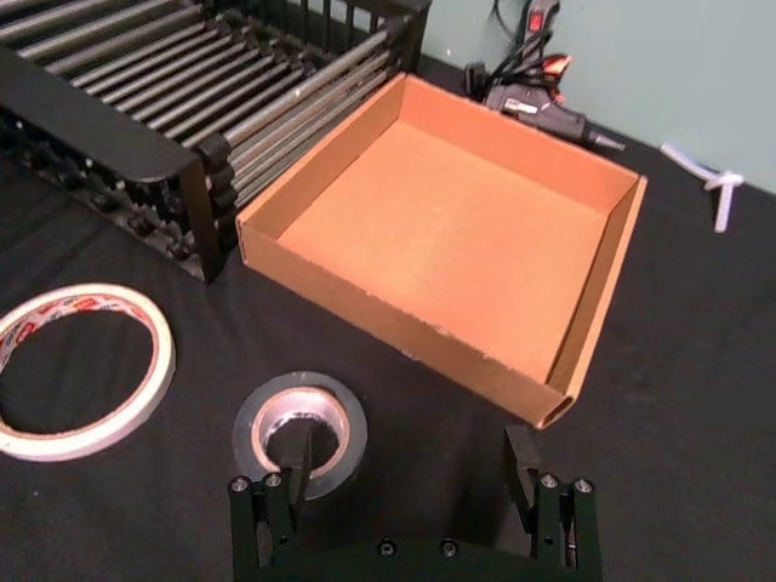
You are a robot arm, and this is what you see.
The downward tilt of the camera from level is 53°.
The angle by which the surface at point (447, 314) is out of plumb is 89°.
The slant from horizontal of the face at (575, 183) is 87°.
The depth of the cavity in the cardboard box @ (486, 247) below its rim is 3.8 cm.
